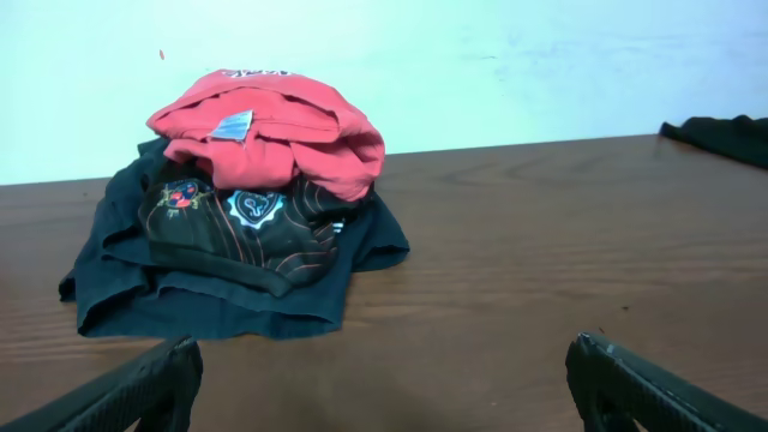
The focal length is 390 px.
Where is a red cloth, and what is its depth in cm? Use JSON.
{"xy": [313, 136], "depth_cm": 33.7}
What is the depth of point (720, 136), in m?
0.605
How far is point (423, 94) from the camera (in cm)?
57.9
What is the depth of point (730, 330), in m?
0.305
